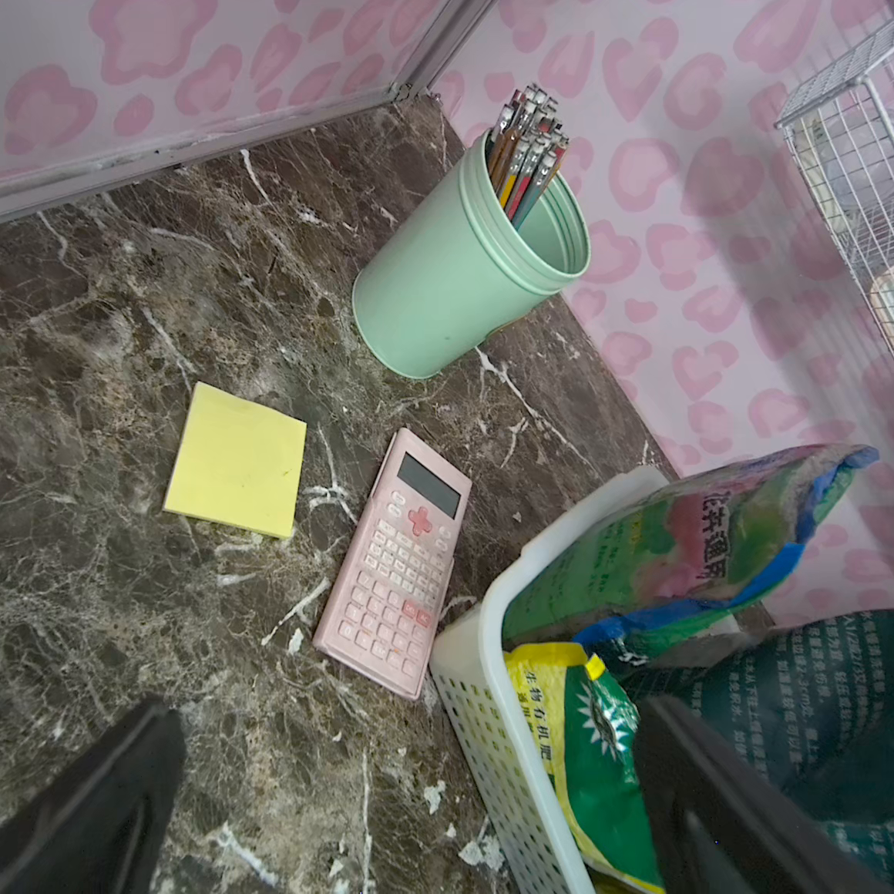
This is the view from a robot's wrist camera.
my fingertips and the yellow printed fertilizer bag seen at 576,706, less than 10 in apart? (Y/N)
Y
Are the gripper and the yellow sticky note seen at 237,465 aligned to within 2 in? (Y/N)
N
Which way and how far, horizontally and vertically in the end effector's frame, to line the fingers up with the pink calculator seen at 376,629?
0.8 in to the left / 6.6 in down
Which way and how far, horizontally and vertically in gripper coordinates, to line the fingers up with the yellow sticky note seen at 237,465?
4.1 in to the left / 2.9 in down
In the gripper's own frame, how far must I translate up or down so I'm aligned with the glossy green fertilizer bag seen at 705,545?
3.0 in down
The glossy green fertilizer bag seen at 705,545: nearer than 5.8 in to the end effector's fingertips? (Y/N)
N
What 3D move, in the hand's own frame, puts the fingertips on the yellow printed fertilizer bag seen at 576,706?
3.4 in to the right / 6.0 in down / 4.6 in forward
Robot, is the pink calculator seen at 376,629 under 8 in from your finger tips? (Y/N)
N
